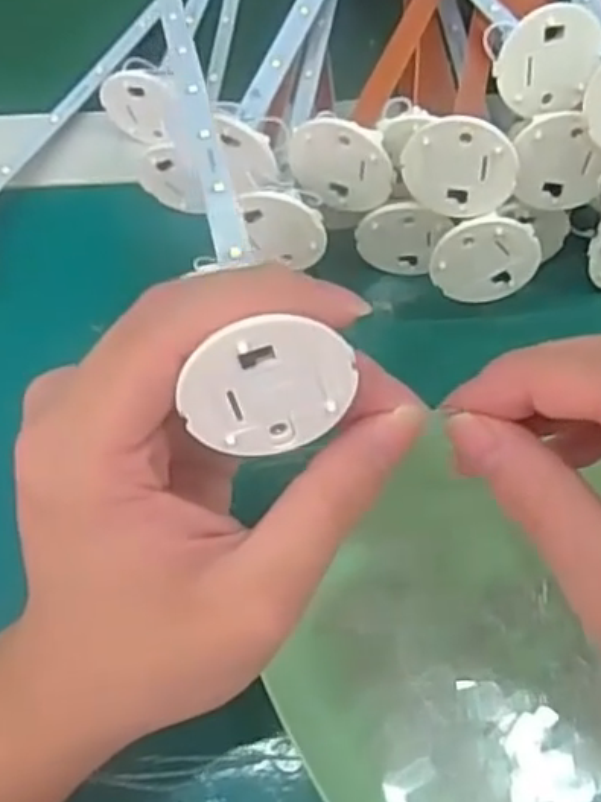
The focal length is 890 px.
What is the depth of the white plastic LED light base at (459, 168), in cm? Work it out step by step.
Opposite edges: (399, 168), (518, 168)
True span ≈ 4.0 cm
Apparent span = 518 - 399 = 119 px
Depth = focal length * true span / apparent span = 890 * 4.0 / 119 = 29.9 cm
